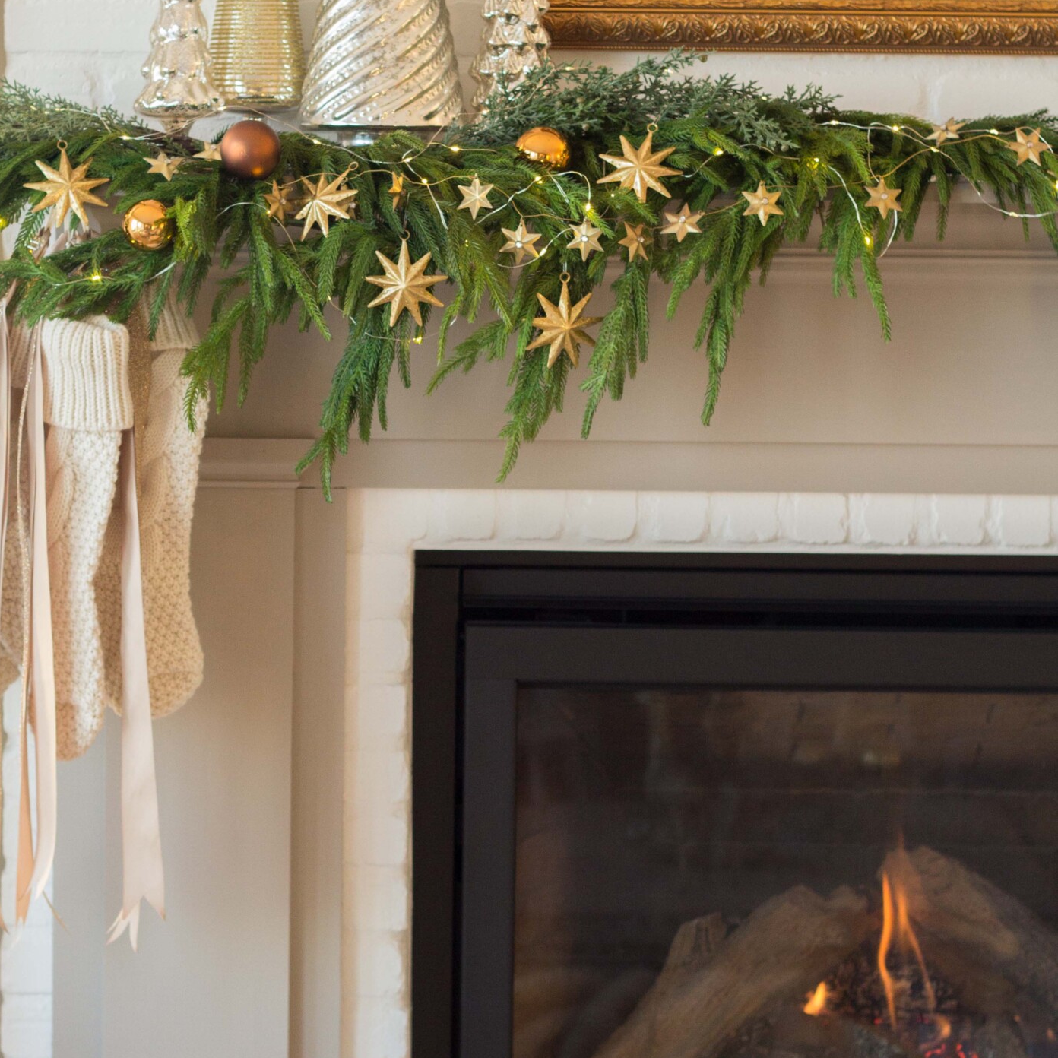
the textured knit stocking @ (82, 504) camera distance (centimeters):
185
sensor-to-cream ribbon streamer @ (134, 724) distance (centimeters):
184
distance camera to the gas fireplace log @ (704, 1012) (centimeters):
217
